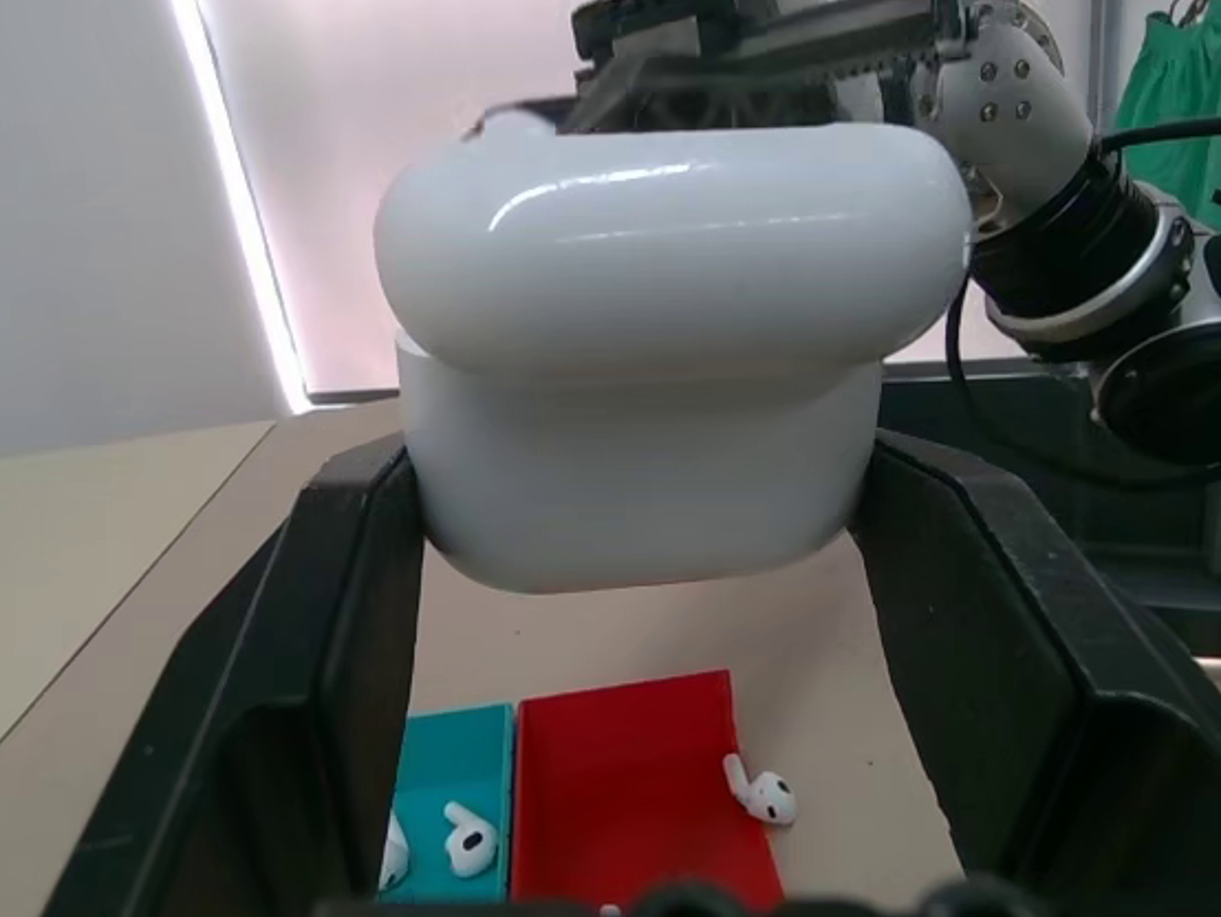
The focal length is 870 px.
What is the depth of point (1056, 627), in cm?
6.1
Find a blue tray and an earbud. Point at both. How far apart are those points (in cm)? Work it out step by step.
Blue tray: pixel (479, 735), depth ~ 28.8 cm
Earbud: pixel (470, 845), depth ~ 26.4 cm
Difference in the image plane ~ 2.6 cm
Depth difference = 28.8 - 26.4 = 2.4 cm
Total distance = sqrt(difference in the image plane**2 + depth difference**2) = sqrt(2.6**2 + 2.4**2) = 3.5 cm
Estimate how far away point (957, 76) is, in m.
0.240
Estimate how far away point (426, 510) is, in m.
0.094
